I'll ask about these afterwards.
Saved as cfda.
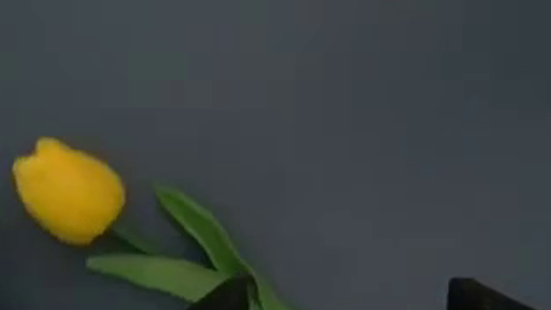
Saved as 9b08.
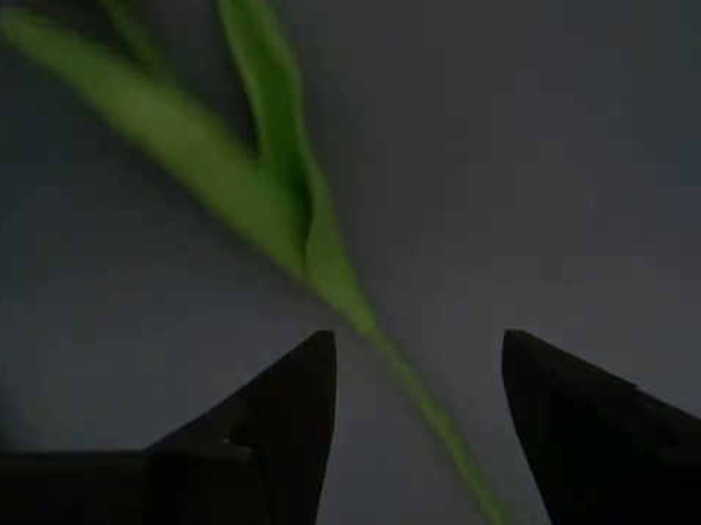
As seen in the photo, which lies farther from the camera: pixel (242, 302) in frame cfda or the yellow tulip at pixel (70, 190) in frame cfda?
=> Probably the yellow tulip at pixel (70, 190) in frame cfda.
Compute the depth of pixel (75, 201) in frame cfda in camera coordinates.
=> Roughly 9.5 inches.
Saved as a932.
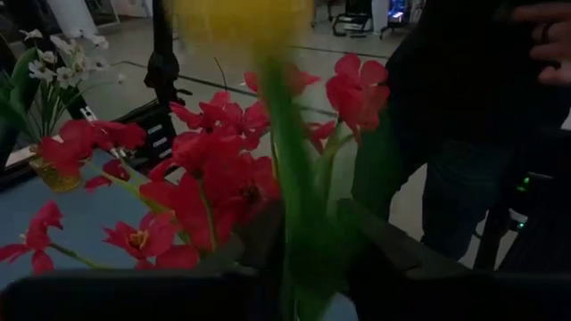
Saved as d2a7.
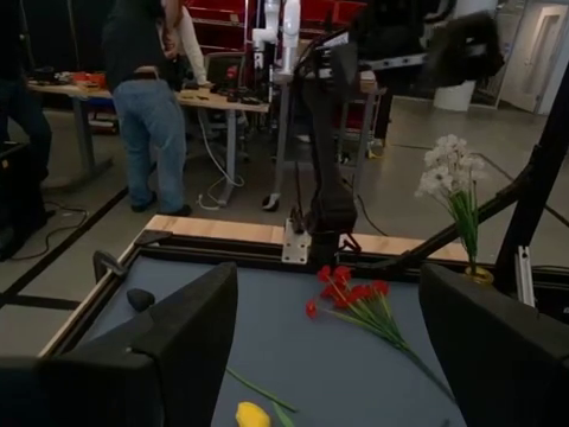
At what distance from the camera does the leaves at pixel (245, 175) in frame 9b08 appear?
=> Roughly 5.4 inches from the viewpoint.
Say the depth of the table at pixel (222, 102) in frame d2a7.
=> That's 107.8 inches.
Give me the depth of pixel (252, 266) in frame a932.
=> Pixel (252, 266) in frame a932 sits about 2.3 inches away.
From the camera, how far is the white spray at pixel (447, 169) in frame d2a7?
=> 24.8 inches from the camera.
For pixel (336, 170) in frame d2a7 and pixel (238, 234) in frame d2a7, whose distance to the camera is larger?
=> Pixel (238, 234) in frame d2a7 is further away.
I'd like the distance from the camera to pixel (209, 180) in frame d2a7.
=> I'd estimate 131.3 inches.
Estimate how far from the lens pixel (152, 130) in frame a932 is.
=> 33.9 inches from the camera.
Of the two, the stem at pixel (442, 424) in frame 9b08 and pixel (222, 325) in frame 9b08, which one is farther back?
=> The stem at pixel (442, 424) in frame 9b08 is deeper.
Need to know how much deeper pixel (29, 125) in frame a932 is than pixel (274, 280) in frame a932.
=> The gap is 19.6 inches.
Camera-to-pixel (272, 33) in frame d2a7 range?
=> The camera is 102.1 inches from pixel (272, 33) in frame d2a7.
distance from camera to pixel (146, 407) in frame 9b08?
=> I'd say 6.7 inches.
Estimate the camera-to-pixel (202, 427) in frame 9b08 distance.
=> The depth is 2.4 inches.
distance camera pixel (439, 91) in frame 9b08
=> It's 5.5 inches away.
